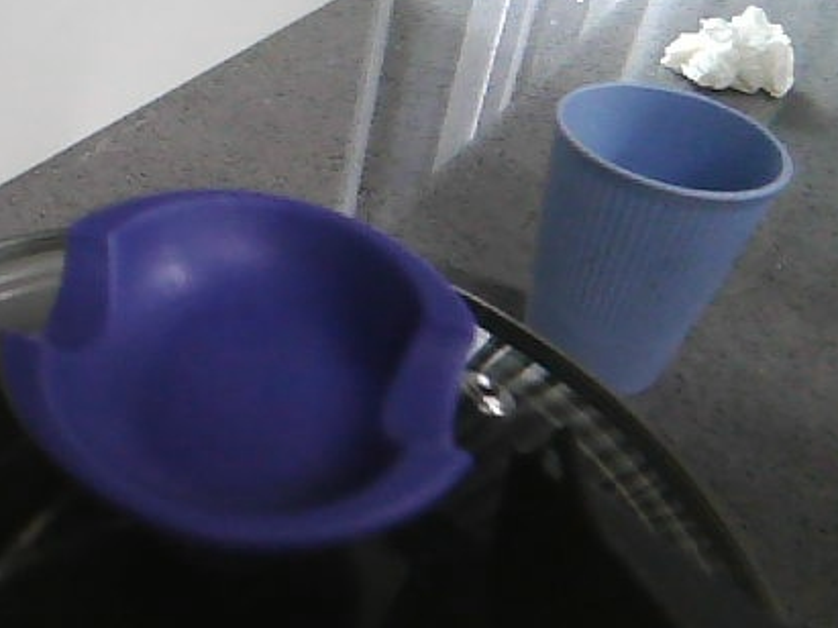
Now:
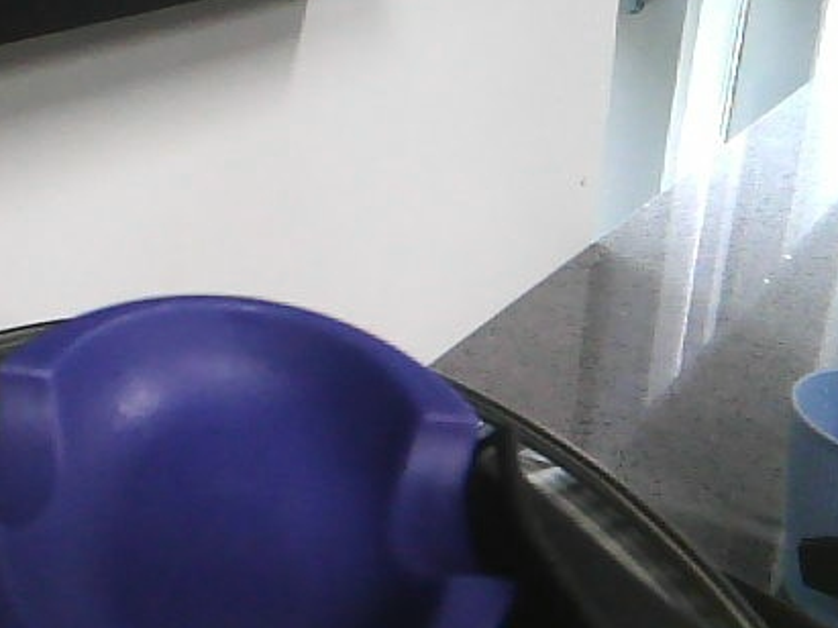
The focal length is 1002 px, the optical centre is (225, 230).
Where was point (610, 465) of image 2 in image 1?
[361, 204]
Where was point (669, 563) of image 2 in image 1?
on the gripper
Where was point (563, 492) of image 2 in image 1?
on the gripper
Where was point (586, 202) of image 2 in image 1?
out of view
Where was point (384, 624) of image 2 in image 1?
on the gripper
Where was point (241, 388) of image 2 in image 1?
moved
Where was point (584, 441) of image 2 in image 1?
[337, 177]
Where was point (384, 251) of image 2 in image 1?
out of view
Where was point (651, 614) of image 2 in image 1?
on the gripper
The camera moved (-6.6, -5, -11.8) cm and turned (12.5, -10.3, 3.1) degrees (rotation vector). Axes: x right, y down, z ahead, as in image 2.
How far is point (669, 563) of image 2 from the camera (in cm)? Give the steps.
Same point in image 1: it moves with the camera, so can't triangulate
Depth by eye ≈ 8.7 cm
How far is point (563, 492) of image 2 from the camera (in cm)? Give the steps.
Same point in image 1: it moves with the camera, so can't triangulate
Depth by eye ≈ 10.1 cm
